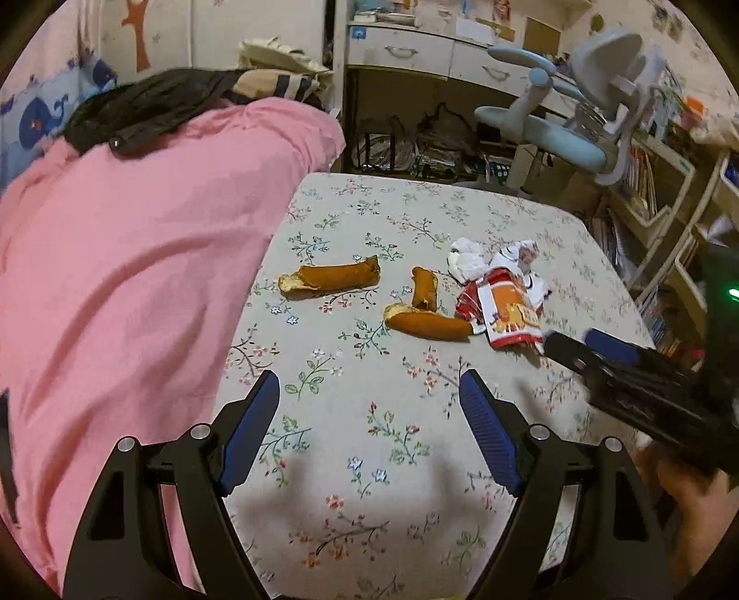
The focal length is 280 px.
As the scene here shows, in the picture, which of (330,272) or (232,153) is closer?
(330,272)

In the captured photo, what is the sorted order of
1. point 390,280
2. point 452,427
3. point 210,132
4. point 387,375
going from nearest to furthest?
1. point 452,427
2. point 387,375
3. point 390,280
4. point 210,132

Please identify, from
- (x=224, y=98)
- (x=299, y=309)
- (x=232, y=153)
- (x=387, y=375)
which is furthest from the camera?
(x=224, y=98)

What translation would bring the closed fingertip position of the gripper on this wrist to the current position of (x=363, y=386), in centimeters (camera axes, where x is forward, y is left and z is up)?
(7.2, 0.3, -2.8)

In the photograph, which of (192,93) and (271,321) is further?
(192,93)

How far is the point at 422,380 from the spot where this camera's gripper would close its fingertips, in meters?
0.093

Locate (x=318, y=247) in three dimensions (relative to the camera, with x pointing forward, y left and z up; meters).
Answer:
(0.300, 0.053, 0.057)

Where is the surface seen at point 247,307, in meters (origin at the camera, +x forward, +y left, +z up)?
(0.236, 0.106, -0.006)

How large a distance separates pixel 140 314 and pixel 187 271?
0.206 feet

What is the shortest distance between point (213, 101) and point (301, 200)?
0.433 m

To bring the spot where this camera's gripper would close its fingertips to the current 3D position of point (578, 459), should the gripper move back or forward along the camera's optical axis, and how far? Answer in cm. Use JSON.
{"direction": "back", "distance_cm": 7.3}

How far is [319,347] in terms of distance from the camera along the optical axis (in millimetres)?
220

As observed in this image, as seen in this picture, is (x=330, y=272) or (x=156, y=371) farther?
(x=330, y=272)

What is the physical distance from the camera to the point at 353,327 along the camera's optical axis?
238 millimetres

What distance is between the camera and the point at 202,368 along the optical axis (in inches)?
7.40

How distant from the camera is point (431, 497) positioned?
14.9 centimetres

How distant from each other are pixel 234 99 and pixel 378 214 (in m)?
0.519

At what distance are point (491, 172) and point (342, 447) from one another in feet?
5.093

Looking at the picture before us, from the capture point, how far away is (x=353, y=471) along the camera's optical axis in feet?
0.520

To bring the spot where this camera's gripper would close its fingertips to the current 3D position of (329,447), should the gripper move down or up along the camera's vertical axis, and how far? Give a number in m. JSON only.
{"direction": "down", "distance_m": 0.062}

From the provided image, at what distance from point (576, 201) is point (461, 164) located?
2.410 feet

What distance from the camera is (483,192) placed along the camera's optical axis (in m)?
0.429

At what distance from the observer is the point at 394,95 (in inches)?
51.98

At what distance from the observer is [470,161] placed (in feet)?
4.563

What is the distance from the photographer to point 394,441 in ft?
0.576

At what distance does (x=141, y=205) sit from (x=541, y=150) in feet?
3.272

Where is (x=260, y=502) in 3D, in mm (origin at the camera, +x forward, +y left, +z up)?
(135, 67, -126)
